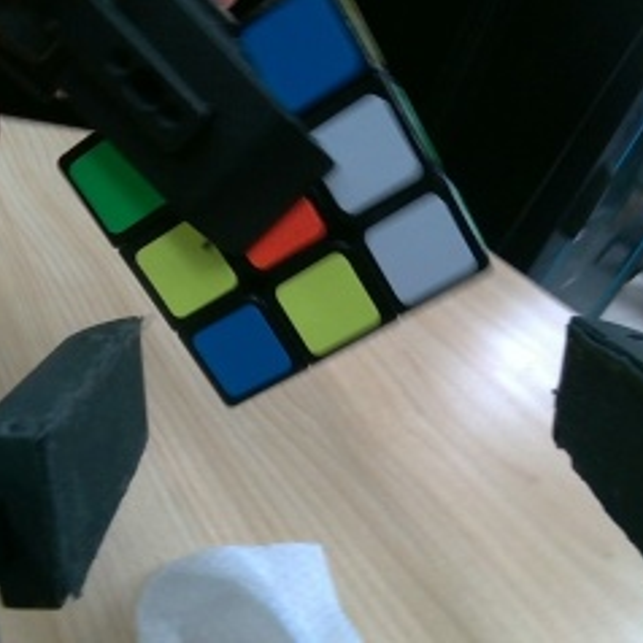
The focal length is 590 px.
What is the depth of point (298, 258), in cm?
10.1
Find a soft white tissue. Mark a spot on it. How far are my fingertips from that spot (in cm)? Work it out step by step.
Where the fingertips would meet: at (349, 352), depth ≈ 11.2 cm
Soft white tissue: at (239, 595), depth ≈ 17.1 cm
Ahead = object depth − fingertip depth = 17.1 − 11.2 = 5.9 cm
Right of the fingertips ≈ -2.8 cm
Down from the fingertips ≈ 7.5 cm
Total distance = √(ahead² + right² + down²) = √(5.9² + (-2.8)² + 7.5²) = 9.9 cm
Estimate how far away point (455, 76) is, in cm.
132.8
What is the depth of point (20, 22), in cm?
8.2
